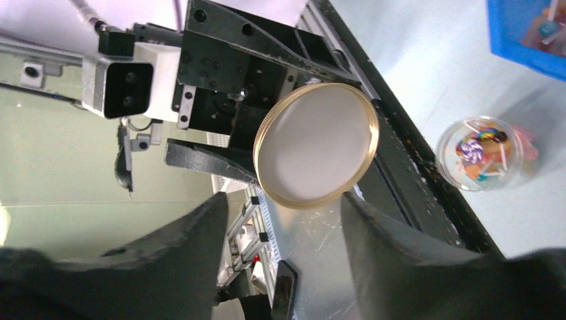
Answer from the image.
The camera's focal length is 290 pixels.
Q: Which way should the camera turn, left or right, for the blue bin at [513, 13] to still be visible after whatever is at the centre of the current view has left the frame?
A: right
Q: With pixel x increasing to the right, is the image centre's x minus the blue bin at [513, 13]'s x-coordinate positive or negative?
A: negative
